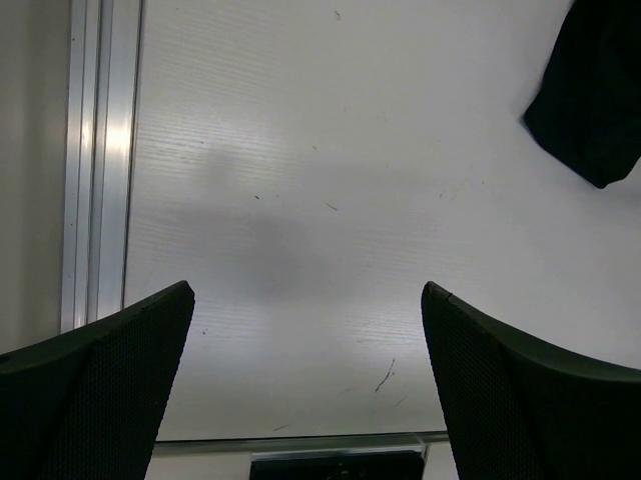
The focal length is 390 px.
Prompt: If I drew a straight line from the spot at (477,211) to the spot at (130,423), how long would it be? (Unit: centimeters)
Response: 39.0

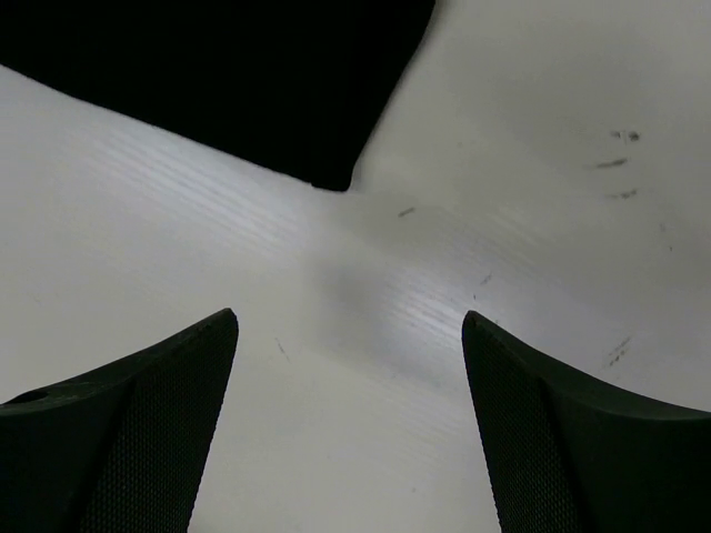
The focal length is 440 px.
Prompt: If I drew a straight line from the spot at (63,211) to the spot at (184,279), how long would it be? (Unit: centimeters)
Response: 6.5

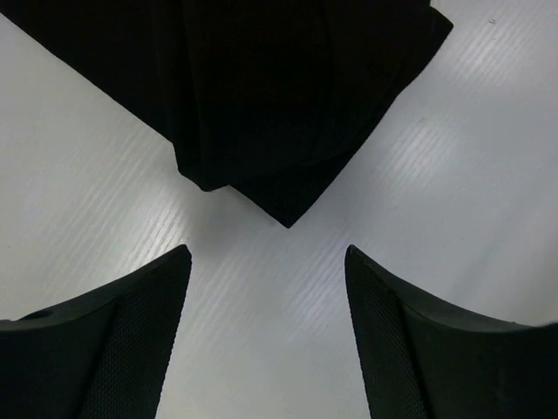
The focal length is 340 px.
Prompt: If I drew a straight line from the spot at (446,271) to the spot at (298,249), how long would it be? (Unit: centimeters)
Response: 11.0

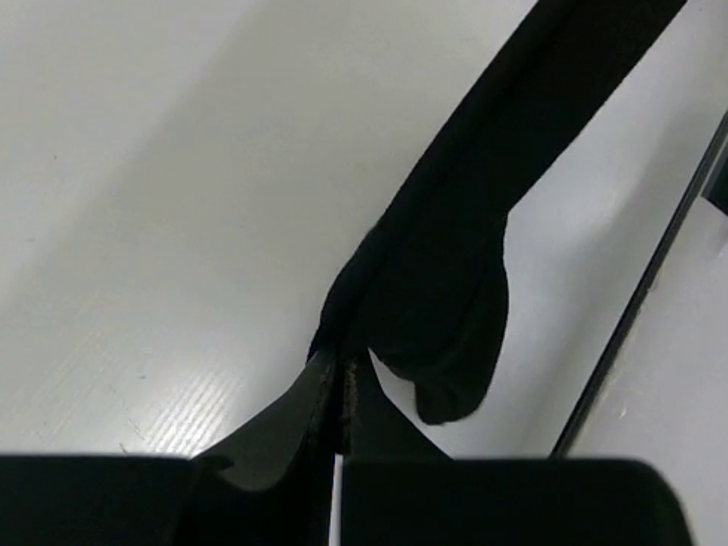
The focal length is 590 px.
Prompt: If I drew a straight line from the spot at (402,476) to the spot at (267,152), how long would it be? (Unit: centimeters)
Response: 45.1

